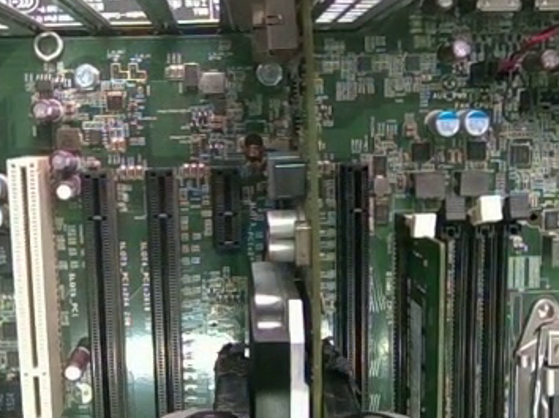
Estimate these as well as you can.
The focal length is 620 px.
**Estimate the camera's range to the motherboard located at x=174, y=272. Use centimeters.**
20.5

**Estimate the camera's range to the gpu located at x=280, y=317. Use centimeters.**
13.9

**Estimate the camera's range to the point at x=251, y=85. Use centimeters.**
19.9

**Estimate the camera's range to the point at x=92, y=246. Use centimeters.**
20.0

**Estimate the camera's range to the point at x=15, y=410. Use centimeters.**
20.2

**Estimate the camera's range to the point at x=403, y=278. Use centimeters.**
20.5

